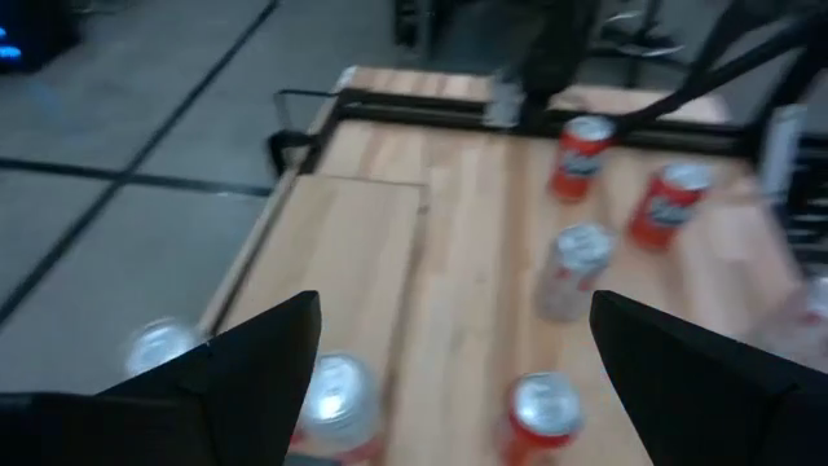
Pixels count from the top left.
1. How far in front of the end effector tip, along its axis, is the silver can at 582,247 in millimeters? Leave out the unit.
322
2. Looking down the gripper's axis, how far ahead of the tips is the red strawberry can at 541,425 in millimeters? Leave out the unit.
167
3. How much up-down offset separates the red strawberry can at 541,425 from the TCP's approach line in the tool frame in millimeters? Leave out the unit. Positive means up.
-200
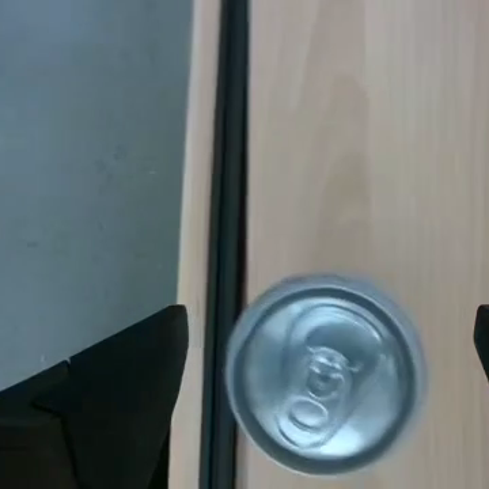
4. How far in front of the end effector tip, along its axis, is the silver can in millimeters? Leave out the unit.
9
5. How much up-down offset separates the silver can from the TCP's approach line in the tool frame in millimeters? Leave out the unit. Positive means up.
-20
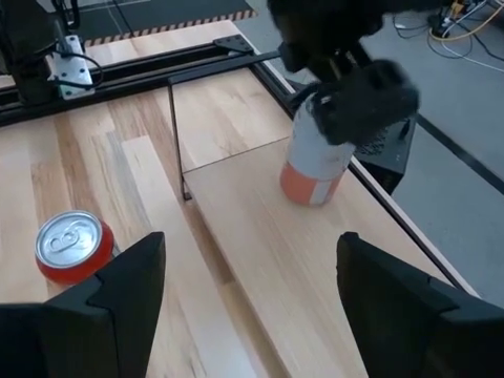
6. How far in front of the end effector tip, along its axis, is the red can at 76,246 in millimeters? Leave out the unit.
150
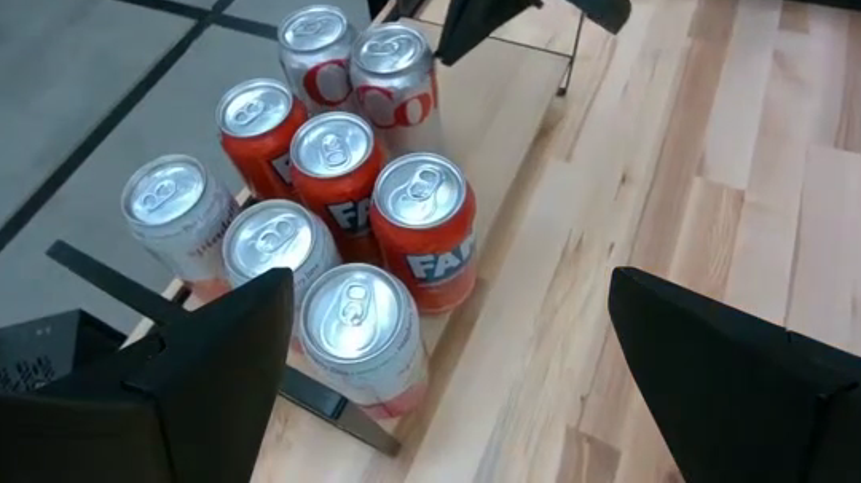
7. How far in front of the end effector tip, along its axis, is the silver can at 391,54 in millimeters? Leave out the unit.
289
